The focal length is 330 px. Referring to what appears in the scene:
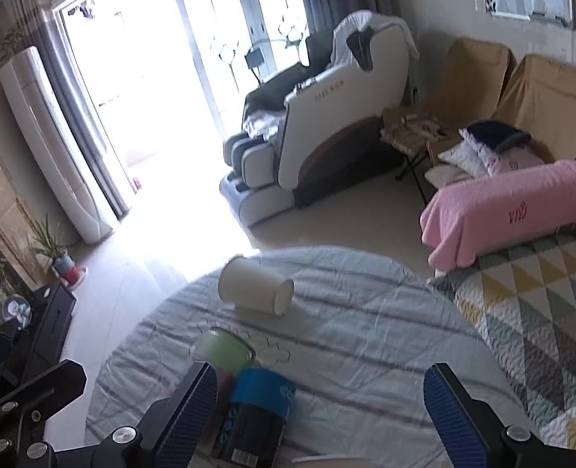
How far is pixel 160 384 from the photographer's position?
0.407m

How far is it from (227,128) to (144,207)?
38.88 inches

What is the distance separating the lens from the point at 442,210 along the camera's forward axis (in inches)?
34.08

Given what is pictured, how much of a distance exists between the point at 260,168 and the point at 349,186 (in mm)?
592

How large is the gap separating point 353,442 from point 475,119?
1.752 meters

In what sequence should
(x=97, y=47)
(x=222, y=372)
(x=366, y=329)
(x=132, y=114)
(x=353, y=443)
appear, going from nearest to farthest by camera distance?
(x=353, y=443)
(x=222, y=372)
(x=366, y=329)
(x=97, y=47)
(x=132, y=114)

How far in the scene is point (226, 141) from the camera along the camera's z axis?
2110 mm

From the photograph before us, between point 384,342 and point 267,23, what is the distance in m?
2.780

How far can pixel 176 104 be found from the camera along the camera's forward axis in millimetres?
3120

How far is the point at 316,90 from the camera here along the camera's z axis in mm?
1611

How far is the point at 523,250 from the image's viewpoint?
2.761 ft

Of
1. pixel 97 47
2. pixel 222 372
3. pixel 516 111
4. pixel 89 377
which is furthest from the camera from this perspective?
pixel 97 47

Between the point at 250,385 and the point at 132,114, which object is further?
the point at 132,114

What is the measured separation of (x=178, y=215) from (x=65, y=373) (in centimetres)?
240.1

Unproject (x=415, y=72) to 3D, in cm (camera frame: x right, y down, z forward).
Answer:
(95.8, -132.1, 228.9)

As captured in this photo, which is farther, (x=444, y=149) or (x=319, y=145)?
(x=319, y=145)

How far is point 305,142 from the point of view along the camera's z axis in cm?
174.4

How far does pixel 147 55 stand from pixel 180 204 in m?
1.694

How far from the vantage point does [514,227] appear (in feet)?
2.654

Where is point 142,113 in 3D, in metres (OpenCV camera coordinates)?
(-1.550, -1.319, 3.168)

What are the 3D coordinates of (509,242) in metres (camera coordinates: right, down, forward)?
(0.660, 0.005, 0.842)

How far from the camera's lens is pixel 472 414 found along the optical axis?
0.242ft

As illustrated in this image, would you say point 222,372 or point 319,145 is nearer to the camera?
point 222,372
